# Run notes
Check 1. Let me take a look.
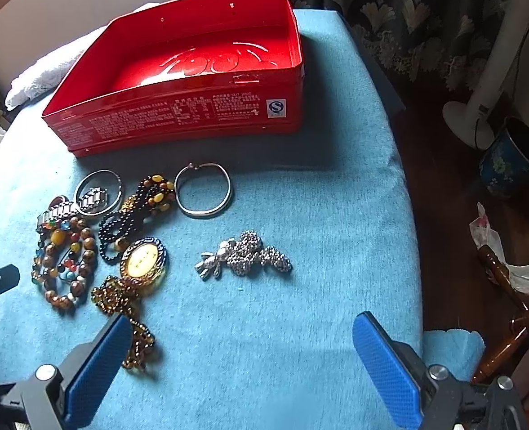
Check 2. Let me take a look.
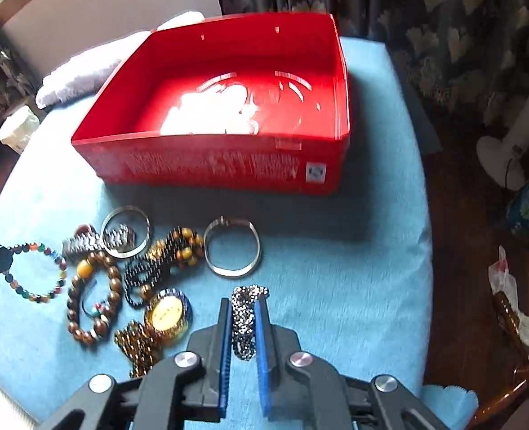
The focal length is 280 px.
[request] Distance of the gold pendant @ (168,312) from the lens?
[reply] About 19 centimeters.
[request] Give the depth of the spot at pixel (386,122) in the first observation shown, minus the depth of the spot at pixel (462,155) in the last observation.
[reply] -63 centimeters.
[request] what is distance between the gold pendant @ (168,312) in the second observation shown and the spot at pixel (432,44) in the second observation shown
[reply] About 108 centimeters.
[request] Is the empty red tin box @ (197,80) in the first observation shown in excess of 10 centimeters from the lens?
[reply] Yep.
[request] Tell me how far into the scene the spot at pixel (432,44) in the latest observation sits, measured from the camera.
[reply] About 70 centimeters.
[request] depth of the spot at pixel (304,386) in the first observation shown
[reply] About 14 centimeters.
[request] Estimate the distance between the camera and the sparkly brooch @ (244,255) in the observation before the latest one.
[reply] About 18 centimeters.
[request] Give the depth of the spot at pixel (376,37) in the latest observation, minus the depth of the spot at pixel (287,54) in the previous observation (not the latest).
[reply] 42 centimeters.
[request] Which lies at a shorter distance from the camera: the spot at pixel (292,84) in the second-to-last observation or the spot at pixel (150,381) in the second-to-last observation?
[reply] The spot at pixel (150,381) in the second-to-last observation.
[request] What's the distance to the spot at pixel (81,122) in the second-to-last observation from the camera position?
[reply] About 20 centimeters.
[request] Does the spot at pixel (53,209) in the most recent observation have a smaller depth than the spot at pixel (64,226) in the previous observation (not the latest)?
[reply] Nope.
